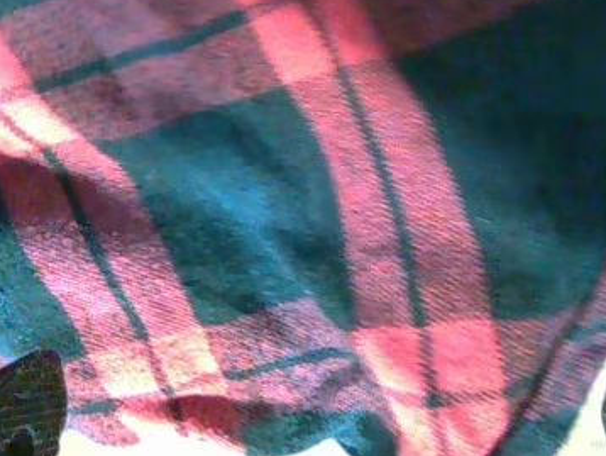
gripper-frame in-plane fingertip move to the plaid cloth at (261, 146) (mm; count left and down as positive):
(15, -34)
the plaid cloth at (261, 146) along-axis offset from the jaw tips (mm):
35
